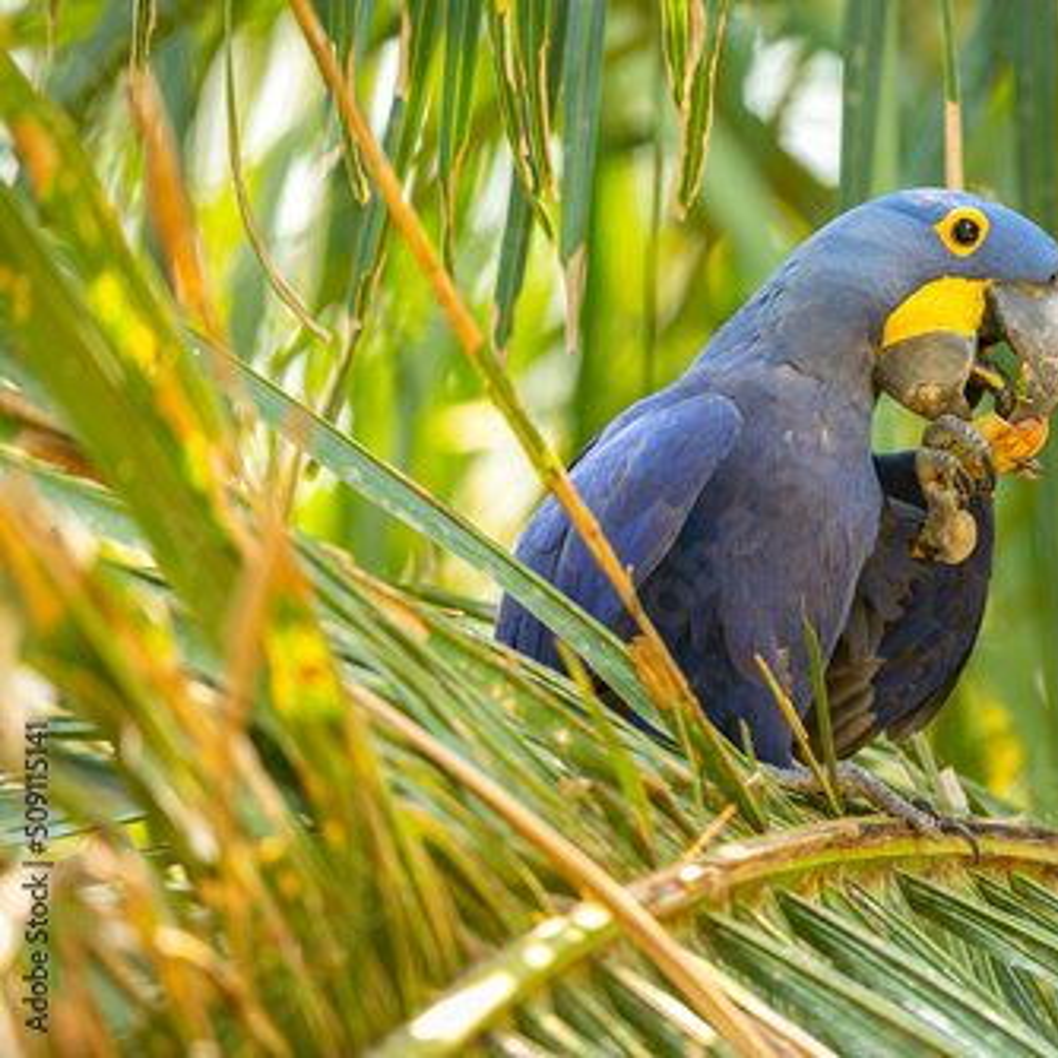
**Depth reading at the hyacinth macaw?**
About 4.1 ft

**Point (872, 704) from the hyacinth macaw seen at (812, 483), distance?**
About 0.5 ft

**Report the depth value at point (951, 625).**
About 4.5 ft

